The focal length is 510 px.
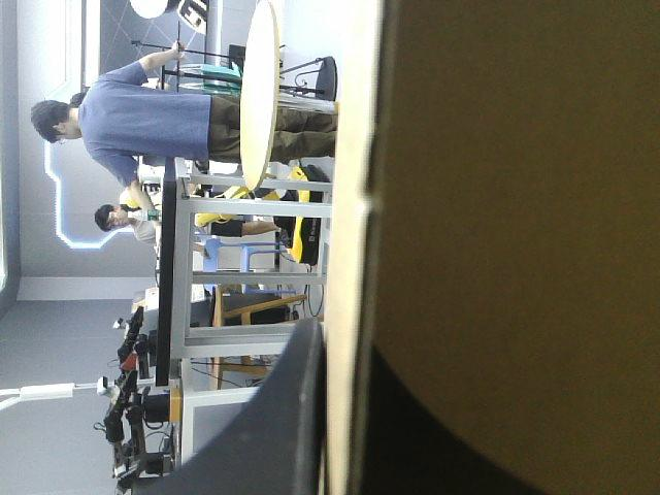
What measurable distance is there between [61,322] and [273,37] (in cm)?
442.8

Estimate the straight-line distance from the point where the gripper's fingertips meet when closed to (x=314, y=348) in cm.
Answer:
2.1

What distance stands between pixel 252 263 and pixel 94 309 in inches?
82.97

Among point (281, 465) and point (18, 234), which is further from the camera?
point (18, 234)

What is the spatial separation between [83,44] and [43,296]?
270.8 cm

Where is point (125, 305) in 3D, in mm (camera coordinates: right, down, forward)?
(-2210, 923, 5655)

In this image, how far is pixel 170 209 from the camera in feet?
5.901

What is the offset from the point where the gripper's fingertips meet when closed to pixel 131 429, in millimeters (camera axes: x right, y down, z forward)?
(-758, 777, 1886)

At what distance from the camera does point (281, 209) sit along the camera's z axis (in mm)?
2072

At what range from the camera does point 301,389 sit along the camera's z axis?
8.5 centimetres

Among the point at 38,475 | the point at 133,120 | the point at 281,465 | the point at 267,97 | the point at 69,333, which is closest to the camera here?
the point at 281,465

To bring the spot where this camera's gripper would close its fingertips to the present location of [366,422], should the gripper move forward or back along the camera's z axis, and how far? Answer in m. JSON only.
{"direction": "back", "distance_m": 0.045}

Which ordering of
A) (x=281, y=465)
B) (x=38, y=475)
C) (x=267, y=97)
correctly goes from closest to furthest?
(x=281, y=465), (x=267, y=97), (x=38, y=475)

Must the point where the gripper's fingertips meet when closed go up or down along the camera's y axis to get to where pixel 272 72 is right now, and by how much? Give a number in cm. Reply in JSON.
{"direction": "up", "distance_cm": 60.6}

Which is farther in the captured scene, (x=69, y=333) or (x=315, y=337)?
(x=69, y=333)

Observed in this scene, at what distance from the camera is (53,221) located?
5578 millimetres

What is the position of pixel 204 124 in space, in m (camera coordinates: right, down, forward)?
(-0.663, -0.537, 2.795)

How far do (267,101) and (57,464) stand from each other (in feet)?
10.734

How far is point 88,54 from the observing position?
5.288m

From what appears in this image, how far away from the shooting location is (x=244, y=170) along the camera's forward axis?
241.5cm

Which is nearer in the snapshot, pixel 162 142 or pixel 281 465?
pixel 281 465

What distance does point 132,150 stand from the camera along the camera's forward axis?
108.97 inches

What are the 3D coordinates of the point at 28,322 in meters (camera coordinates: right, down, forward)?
(-2.972, 1.002, 5.151)

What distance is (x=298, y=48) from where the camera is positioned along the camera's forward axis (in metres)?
4.284

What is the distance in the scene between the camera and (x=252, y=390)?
7.182ft

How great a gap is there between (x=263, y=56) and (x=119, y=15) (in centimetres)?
398.4

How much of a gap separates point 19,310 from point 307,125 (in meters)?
4.145
